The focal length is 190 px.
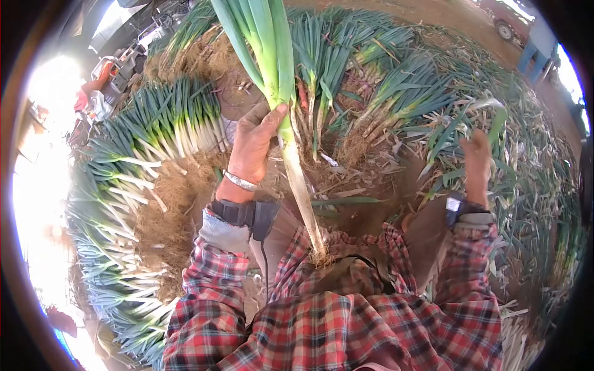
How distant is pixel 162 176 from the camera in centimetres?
76.5

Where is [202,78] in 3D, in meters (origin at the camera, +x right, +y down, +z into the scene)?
(-0.858, -0.881, 1.253)

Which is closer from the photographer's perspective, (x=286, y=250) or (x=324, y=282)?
(x=324, y=282)

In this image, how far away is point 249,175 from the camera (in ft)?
0.848

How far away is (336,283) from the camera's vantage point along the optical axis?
32.3 cm

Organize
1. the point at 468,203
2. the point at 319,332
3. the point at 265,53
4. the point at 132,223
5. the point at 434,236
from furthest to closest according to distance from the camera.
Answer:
1. the point at 132,223
2. the point at 434,236
3. the point at 468,203
4. the point at 265,53
5. the point at 319,332

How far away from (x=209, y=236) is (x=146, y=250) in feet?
2.630

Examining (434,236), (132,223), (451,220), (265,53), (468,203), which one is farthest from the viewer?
(132,223)

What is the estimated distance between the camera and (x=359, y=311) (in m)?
0.212

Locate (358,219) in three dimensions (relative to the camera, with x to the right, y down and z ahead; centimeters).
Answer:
(24.5, 16.9, 84.2)

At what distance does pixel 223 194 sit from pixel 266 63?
192 millimetres

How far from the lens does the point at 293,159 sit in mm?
303

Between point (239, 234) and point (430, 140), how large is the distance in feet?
3.238

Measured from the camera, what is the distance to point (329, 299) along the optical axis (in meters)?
0.210

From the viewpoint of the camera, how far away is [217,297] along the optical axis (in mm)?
208

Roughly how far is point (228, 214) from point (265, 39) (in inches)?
9.90

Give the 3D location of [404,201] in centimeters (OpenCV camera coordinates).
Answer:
(47.5, 8.8, 82.3)

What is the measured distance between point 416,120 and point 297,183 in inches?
37.97

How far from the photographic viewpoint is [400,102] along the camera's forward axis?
0.914 m

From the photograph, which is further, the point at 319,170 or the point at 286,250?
the point at 319,170

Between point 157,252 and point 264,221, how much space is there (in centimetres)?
85.3

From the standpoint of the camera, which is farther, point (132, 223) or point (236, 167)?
point (132, 223)

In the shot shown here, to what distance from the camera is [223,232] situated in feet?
0.796
